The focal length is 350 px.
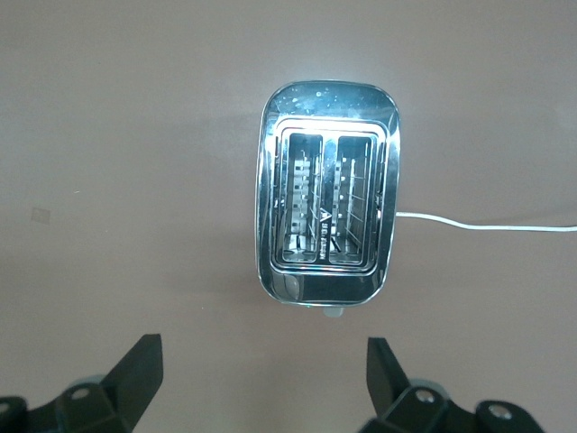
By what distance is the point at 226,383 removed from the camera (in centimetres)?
60.9

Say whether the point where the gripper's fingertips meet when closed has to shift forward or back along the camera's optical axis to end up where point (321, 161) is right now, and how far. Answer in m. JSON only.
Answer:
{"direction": "forward", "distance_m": 0.213}

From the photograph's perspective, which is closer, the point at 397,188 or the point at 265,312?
the point at 397,188

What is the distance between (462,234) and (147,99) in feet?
1.799

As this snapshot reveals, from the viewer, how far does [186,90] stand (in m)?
0.538

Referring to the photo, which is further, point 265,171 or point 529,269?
point 529,269

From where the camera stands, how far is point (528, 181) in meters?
0.560

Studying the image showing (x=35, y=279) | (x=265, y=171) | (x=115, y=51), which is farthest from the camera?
(x=35, y=279)

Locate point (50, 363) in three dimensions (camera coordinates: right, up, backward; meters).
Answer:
(-0.420, -0.253, -0.602)

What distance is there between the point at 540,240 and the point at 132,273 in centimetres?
68.0

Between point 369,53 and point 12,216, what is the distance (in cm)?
62.8

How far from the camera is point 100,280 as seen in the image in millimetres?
581

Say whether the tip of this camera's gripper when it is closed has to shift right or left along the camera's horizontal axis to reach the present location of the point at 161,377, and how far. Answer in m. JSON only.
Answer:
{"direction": "left", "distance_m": 0.050}

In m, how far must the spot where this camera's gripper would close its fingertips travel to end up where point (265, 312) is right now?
0.440

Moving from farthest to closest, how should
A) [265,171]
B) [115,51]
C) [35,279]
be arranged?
[35,279] → [115,51] → [265,171]

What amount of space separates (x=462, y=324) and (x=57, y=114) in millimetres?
747

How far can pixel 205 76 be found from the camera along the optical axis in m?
0.535

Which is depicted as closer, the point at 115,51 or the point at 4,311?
the point at 115,51

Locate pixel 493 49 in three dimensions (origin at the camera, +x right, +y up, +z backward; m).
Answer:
(0.312, 0.259, -0.531)

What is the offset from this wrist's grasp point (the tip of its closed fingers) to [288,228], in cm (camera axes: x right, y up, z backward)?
(0.9, 4.7, -25.0)

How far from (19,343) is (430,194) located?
74.0cm

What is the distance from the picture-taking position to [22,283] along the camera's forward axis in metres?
0.581

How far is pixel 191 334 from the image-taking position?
595 mm

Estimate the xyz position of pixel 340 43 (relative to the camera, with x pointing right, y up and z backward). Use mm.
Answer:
(75, 266, -529)

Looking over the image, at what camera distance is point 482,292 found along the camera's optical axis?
0.587m

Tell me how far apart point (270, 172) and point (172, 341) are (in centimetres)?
38.7

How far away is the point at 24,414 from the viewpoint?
4.03 inches
